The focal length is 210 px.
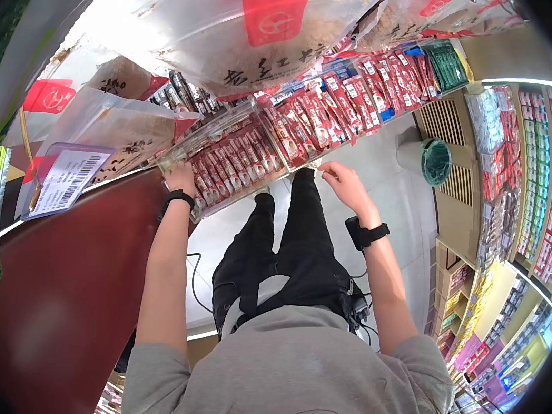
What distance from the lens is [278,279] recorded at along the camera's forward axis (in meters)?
0.396

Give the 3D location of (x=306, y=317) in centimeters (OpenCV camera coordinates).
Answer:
(4.9, 17.1, 29.7)

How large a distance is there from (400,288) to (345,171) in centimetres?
23.8

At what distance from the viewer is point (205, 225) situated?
123.8 centimetres

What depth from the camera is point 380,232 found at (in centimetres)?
34.8

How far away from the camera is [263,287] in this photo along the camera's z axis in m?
0.386

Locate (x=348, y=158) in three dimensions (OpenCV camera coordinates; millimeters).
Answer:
(408, -265, 1114)

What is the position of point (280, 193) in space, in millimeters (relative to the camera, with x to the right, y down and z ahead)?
(26, -71, 1130)

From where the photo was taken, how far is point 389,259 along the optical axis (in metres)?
0.325

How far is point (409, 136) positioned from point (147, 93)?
1.421 m

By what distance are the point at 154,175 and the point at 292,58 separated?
548mm

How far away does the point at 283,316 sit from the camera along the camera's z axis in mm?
297

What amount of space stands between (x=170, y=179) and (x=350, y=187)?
39.4cm

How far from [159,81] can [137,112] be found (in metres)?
0.152

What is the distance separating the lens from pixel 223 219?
3.927 ft

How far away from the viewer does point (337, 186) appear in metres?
0.383

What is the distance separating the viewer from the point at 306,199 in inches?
29.76
